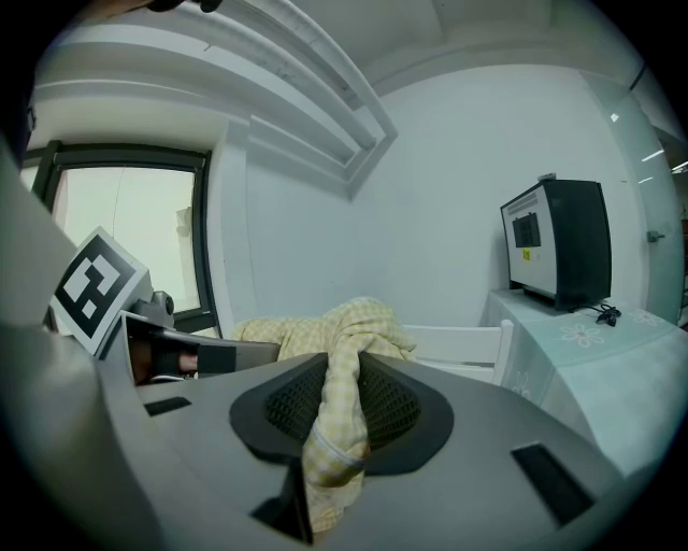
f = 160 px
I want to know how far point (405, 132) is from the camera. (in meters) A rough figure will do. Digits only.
0.98
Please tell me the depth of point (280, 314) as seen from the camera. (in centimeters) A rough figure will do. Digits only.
73
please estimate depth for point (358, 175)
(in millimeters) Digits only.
1268
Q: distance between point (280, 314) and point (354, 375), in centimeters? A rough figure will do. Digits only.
71
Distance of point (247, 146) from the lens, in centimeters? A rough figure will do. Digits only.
65
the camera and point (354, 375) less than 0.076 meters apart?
no
